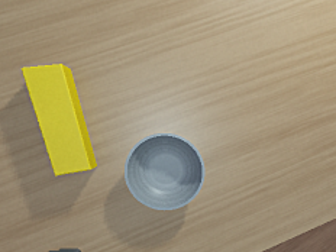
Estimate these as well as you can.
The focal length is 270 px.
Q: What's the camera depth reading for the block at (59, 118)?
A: around 0.319 metres
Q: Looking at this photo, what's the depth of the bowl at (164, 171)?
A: around 0.344 metres
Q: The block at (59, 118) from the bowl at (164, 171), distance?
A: around 0.120 metres
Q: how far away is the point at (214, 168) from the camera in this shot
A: around 0.348 metres
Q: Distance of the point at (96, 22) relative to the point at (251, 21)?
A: around 0.173 metres
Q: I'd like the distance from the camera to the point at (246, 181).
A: around 0.348 metres
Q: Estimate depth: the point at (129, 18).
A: around 0.349 metres
